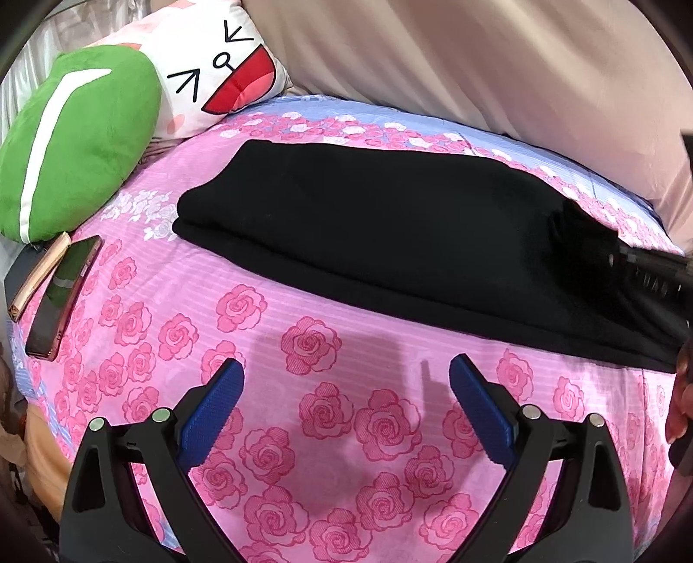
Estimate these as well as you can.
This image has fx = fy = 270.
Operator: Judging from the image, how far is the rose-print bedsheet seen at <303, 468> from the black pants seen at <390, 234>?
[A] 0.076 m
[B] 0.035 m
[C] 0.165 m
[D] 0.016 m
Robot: C
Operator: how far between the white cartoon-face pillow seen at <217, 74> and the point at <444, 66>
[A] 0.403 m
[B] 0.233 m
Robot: A
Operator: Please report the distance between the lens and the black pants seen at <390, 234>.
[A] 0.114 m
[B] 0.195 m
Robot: B
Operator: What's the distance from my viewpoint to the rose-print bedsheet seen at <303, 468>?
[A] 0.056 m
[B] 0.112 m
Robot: B
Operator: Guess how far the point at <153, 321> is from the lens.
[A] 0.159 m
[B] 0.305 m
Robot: A
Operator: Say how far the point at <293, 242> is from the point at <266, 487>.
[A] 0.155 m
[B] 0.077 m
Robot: A
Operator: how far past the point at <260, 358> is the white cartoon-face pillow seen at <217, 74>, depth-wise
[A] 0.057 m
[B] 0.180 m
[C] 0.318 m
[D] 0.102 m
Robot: B
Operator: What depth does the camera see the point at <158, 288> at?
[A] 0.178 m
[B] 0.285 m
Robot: A
